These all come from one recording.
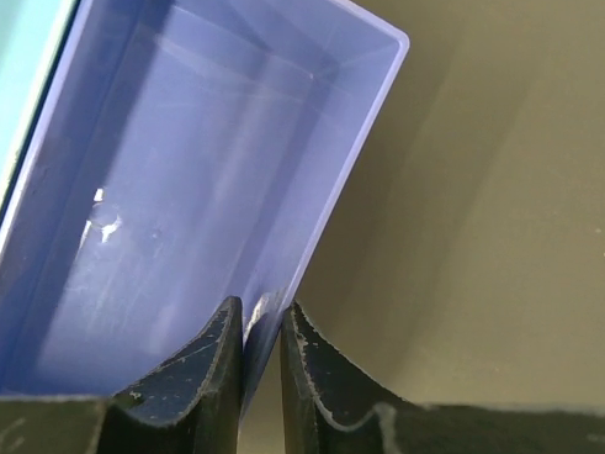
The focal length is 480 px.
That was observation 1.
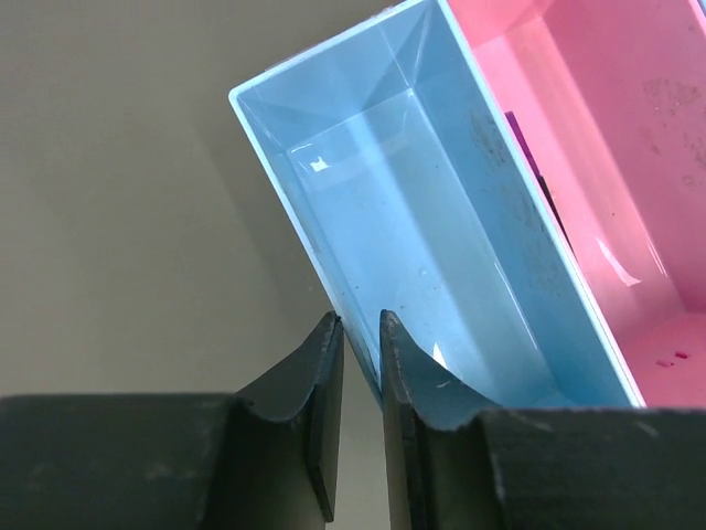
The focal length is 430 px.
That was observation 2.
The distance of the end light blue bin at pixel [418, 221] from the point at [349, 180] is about 3.8 cm.
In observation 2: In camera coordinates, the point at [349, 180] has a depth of 20.1 cm.
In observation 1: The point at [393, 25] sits 18.3 cm from the camera.
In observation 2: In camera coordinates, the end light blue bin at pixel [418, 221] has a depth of 20.1 cm.
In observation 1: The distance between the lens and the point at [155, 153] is 17.7 cm.
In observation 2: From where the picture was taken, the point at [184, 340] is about 20.1 cm away.
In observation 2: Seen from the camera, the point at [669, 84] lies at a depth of 16.1 cm.
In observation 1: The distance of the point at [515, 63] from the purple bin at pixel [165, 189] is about 13.4 cm.
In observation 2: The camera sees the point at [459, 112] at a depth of 16.3 cm.
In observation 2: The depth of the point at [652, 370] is 18.0 cm.
